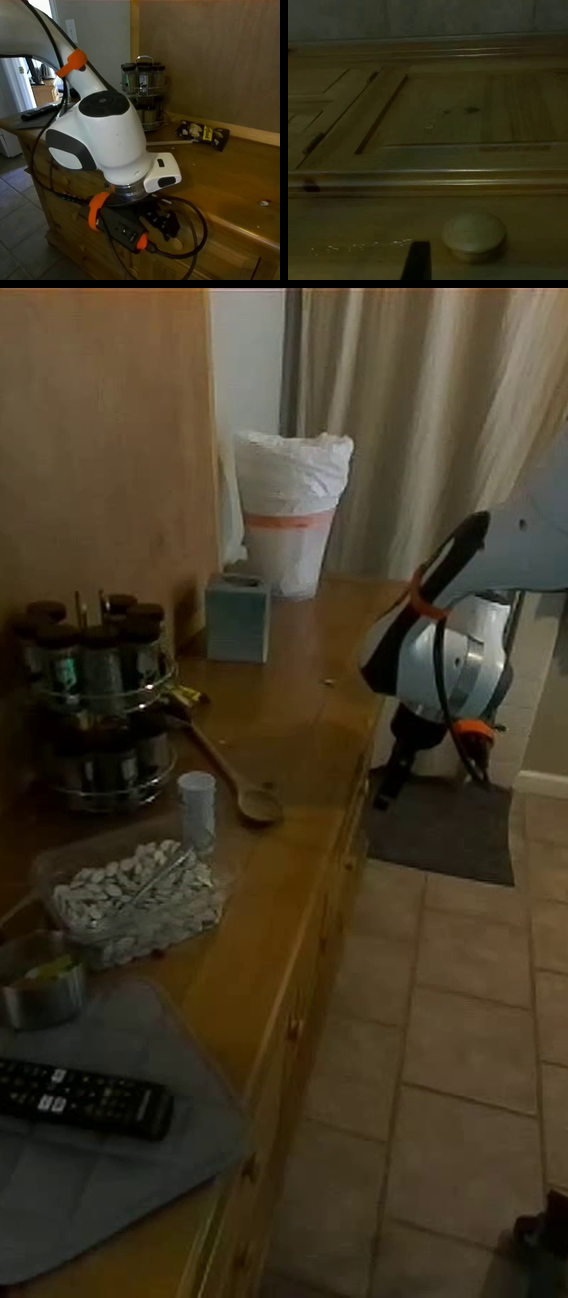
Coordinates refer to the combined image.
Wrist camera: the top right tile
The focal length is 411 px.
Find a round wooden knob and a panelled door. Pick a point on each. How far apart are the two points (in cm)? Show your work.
Round wooden knob: pixel (474, 233), depth ≈ 28.8 cm
Panelled door: pixel (491, 113), depth ≈ 53.0 cm
Offset in the image plane ≈ 13.8 cm
Depth offset = 53.0 − 28.8 = 24.2 cm
Straight-line distance = √(offset in the image plane² + depth offset²) = √(13.8² + 24.2²) = 27.9 cm
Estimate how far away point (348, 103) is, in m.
0.590
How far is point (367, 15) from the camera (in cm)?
83.4
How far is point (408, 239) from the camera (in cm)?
31.7
